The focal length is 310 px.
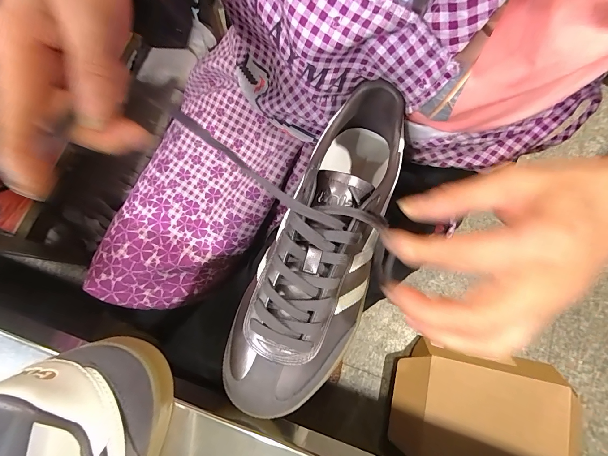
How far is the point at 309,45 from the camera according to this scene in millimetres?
208

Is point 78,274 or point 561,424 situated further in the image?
point 78,274

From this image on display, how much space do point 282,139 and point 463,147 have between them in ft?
0.584

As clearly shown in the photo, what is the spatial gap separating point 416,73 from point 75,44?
0.636 feet

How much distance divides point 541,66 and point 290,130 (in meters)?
0.209

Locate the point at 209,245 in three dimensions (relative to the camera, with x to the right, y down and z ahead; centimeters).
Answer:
(-11.4, 2.0, 37.5)

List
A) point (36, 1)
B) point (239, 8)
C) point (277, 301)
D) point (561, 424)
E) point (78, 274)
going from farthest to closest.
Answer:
1. point (78, 274)
2. point (561, 424)
3. point (239, 8)
4. point (277, 301)
5. point (36, 1)

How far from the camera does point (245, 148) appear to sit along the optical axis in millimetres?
368

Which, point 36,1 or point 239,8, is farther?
point 239,8

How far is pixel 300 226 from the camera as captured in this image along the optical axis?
21.2 cm

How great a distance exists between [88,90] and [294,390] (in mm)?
227

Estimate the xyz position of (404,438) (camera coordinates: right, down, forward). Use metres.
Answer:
(0.247, 0.517, 0.769)

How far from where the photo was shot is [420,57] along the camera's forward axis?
195mm

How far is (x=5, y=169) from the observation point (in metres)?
0.141

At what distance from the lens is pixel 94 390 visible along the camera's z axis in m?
0.158

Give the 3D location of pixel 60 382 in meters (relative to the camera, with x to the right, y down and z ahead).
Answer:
(-0.115, 0.073, 0.148)

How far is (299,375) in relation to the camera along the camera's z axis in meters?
0.231

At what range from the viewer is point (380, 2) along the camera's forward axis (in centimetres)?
18.7

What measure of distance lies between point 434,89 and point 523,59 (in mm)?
48

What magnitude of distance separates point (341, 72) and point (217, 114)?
184 millimetres

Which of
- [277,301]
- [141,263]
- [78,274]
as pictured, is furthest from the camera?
[78,274]

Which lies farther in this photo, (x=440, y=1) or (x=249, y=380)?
(x=249, y=380)

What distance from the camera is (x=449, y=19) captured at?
0.168 metres
